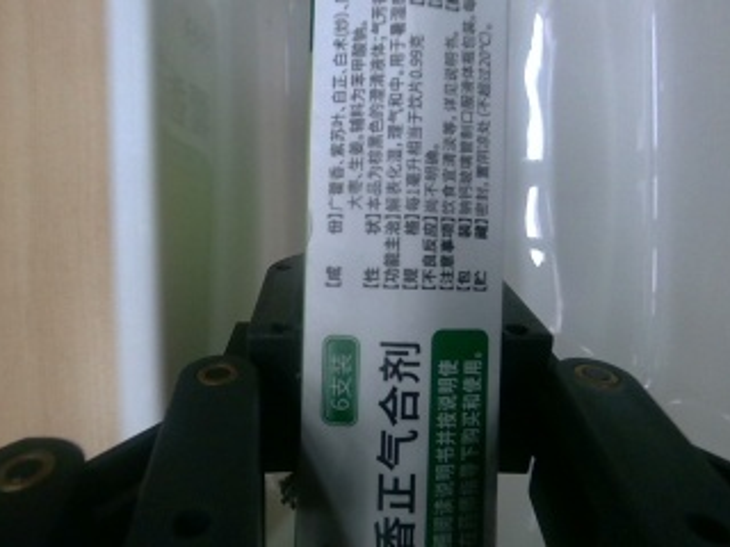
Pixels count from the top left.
(1) Depth check: which is nearer the camera, point (571, 377) or point (263, 103)?
(a) point (263, 103)
(b) point (571, 377)
Solution: (b) point (571, 377)
(2) Need depth of point (17, 203) from the camera.
(a) 17.1 inches
(b) 8.0 inches
Solution: (b) 8.0 inches
(3) distance from camera to point (459, 149)?
(a) 1.8 inches
(b) 4.7 inches
(c) 2.9 inches
(d) 7.7 inches
Solution: (c) 2.9 inches
(4) Checking: how far is point (509, 409) from my camera right now?
(a) 1.1 inches
(b) 1.9 inches
(c) 3.3 inches
(d) 0.6 inches
Solution: (c) 3.3 inches
(5) How far is point (436, 142) away from point (571, 377)?
(a) 1.6 inches
(b) 0.8 inches
Solution: (a) 1.6 inches
(6) Please estimate how far point (393, 365) lies from point (17, 203).
(a) 8.1 inches
(b) 4.3 inches
Solution: (a) 8.1 inches
(7) From where this photo was taken, how far away is point (393, 365)?
(a) 2.9 inches
(b) 5.3 inches
Solution: (a) 2.9 inches
